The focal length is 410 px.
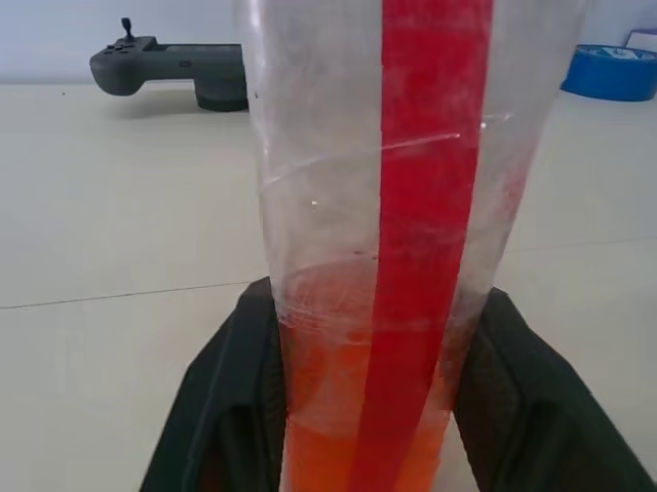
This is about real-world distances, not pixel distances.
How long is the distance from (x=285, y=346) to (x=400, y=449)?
30 mm

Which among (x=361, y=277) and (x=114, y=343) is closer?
(x=361, y=277)

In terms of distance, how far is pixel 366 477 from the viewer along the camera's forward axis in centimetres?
7.8

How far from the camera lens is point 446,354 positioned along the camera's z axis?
67 mm

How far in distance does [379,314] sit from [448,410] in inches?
1.11

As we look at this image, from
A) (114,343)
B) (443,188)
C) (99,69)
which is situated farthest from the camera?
(99,69)

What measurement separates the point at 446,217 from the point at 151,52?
1.296ft

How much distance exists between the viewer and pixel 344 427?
7.3cm

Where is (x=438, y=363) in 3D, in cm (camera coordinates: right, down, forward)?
(1.8, 2.0, 6.7)

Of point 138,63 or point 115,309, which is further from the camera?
point 138,63

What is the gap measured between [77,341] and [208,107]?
11.82 inches

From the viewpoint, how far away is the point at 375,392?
0.224 feet

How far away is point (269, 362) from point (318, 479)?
0.112ft

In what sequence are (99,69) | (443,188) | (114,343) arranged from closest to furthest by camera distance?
(443,188), (114,343), (99,69)

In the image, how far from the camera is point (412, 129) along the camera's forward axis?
0.06 meters

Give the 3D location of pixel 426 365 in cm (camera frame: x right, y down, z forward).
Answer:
(1.6, 2.0, 6.6)

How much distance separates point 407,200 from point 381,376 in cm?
3.0

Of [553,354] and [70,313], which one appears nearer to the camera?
[553,354]

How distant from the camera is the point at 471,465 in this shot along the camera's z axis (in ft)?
0.23

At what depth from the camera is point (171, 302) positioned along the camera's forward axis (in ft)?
0.58

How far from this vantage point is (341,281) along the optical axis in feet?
0.20

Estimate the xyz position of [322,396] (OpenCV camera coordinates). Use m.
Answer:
(-0.001, 0.026, 0.071)

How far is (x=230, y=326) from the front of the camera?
0.223ft
